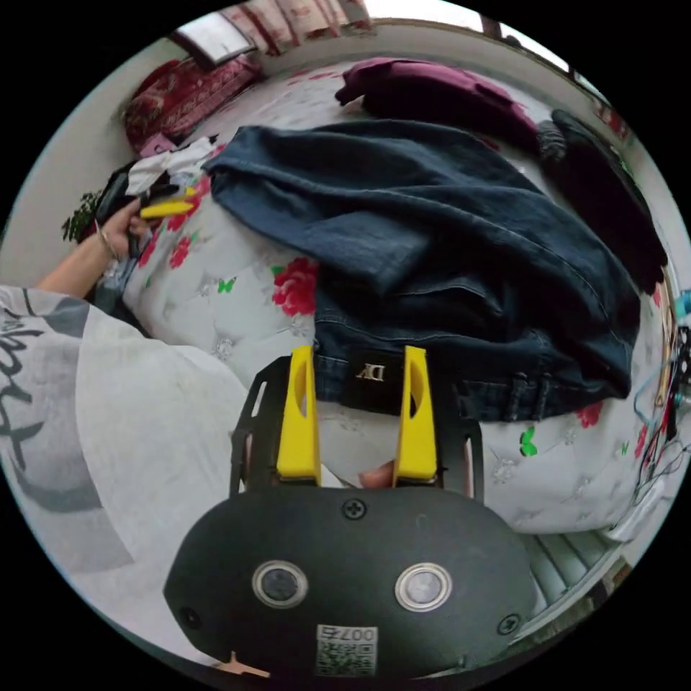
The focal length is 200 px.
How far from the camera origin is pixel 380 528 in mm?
40

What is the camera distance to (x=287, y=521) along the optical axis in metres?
0.041

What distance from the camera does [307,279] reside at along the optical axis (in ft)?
0.757

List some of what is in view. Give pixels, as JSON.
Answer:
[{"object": "maroon garment", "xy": [432, 89]}]

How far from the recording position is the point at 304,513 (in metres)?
0.043

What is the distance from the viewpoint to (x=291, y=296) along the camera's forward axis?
0.756 feet

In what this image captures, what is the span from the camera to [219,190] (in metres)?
0.310

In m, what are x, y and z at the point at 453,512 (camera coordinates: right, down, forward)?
(0.029, 0.043, 0.041)

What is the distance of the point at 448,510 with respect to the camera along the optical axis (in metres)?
0.041

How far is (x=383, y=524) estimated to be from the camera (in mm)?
41

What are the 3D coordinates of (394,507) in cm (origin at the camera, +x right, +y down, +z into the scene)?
(1.3, 4.1, 4.4)
